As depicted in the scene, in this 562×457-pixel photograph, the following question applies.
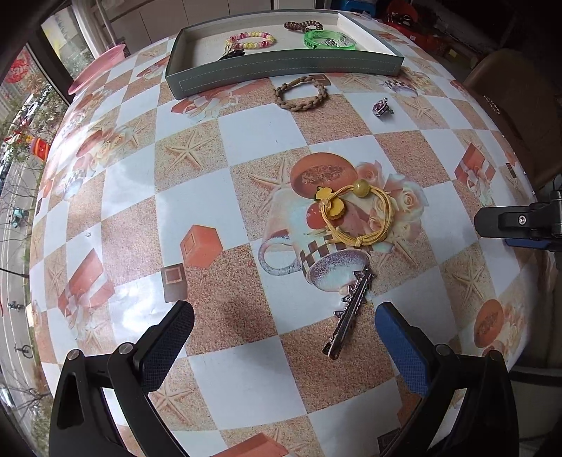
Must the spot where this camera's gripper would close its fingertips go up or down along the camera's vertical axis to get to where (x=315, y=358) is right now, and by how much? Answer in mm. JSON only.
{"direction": "down", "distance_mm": 41}

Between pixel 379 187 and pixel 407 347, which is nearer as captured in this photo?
pixel 407 347

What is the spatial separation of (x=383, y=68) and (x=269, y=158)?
0.21m

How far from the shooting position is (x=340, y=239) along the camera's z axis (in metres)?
0.14

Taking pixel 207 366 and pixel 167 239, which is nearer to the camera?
pixel 207 366

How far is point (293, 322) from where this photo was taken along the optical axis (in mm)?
131

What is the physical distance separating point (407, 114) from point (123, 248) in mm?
308

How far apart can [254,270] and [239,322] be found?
35 mm

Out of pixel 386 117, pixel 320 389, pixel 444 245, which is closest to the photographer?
pixel 320 389

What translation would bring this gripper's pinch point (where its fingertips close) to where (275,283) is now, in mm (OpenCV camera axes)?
(-5, -7, 7)

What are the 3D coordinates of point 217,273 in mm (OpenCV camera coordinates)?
(-43, 22, 139)

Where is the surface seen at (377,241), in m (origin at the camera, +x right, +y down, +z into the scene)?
(0.064, 0.001, 0.139)

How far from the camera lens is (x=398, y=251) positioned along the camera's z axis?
0.467ft

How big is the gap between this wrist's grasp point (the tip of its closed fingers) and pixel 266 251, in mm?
32

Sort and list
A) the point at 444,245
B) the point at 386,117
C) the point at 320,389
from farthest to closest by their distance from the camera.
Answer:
the point at 386,117 > the point at 444,245 > the point at 320,389

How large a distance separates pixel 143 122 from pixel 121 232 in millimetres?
130

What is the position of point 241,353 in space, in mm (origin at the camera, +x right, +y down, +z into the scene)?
(-27, 73, 125)

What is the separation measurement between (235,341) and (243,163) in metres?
0.13

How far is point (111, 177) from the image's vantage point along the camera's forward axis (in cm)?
16.0

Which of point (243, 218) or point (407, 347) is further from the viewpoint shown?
point (243, 218)

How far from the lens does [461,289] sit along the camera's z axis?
132mm

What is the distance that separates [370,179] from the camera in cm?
15.8

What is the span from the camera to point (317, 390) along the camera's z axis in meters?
0.12

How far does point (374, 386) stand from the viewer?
11.5 centimetres

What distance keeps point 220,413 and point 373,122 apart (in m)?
0.28

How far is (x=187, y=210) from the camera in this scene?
150 mm

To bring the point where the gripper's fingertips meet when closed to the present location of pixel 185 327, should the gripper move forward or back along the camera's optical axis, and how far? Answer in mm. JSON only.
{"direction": "back", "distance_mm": 33}
